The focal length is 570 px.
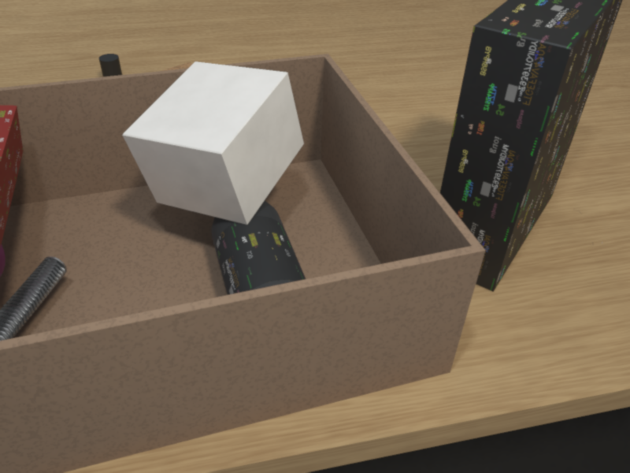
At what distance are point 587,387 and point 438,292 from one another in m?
0.153

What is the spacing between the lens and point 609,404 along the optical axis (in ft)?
1.397

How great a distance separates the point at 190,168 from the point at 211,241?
11.3cm

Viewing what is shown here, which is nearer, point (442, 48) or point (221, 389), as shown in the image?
point (221, 389)

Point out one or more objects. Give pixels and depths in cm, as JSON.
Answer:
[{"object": "box", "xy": [520, 117], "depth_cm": 39.0}, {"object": "cylinder", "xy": [110, 65], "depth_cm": 74.6}]

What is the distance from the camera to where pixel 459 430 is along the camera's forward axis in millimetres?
400

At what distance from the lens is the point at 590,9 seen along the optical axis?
0.403 m

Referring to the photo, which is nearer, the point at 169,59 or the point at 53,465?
the point at 53,465

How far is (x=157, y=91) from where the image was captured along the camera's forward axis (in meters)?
0.527

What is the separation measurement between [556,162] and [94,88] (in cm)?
41.5

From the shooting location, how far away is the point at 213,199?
441 millimetres

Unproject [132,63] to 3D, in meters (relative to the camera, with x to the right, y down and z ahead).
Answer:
(-0.259, -0.246, 0.816)

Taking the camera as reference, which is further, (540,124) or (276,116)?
(276,116)

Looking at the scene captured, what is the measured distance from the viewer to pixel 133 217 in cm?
54.5

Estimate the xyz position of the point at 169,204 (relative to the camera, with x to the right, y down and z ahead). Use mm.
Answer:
(-120, -26, 475)

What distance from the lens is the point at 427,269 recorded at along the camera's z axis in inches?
13.31

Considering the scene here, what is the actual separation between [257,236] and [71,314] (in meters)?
0.161

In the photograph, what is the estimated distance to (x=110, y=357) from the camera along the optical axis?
0.305 m
